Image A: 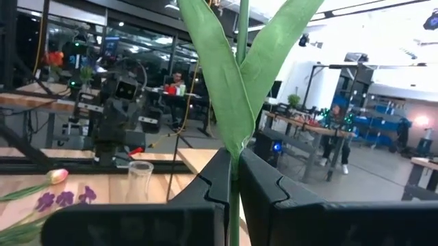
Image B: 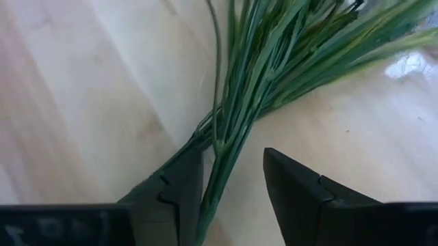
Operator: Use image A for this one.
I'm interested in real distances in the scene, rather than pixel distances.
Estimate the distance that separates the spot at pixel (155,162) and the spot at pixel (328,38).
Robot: Somewhere around 455.6 centimetres.
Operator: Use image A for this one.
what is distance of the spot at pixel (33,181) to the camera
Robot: Roughly 53.4 centimetres.
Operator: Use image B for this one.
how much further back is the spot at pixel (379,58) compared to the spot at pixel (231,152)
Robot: Depth difference is 2.6 centimetres.
